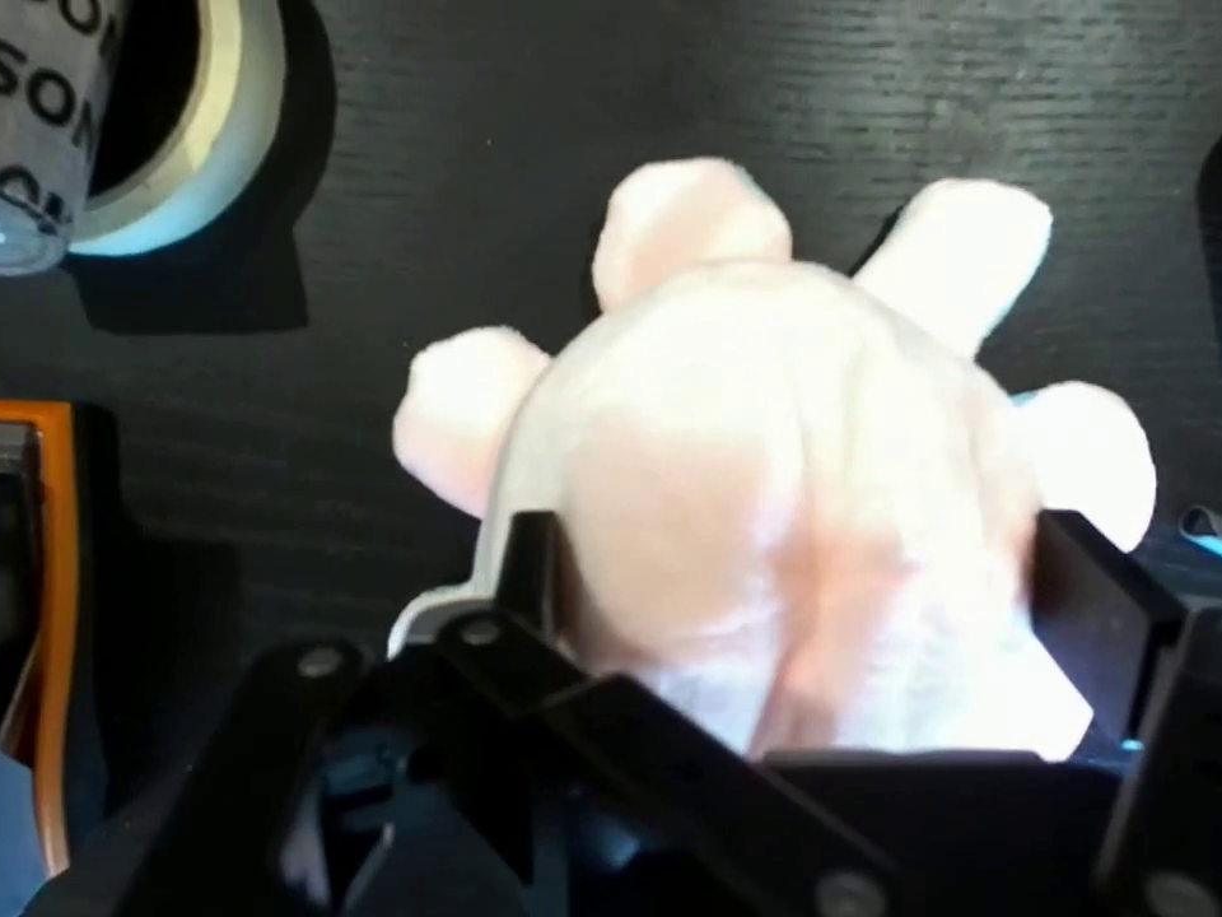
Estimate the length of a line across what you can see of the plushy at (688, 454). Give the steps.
Actual size ≈ 17.6 cm
Endpoints: (394, 432), (1154, 491)
Apparent size = √((1154 − 394)² + (491 − 432)²) = 762 px
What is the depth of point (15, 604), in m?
0.22
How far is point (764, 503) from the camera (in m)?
0.15
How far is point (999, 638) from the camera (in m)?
0.15
